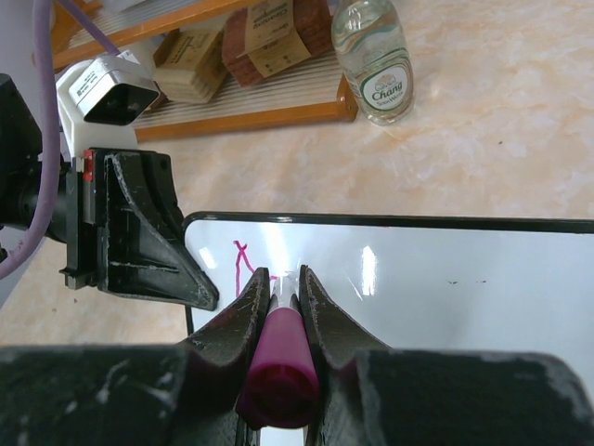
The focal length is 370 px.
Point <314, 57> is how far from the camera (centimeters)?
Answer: approx. 51.5 centimeters
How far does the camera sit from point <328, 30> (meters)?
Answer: approx. 0.467 meters
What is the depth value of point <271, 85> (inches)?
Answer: approx. 20.9 inches
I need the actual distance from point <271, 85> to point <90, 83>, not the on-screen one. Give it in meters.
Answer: approx. 0.337 meters
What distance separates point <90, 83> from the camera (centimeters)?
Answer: approx. 22.8 centimeters
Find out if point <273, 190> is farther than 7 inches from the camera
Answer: yes
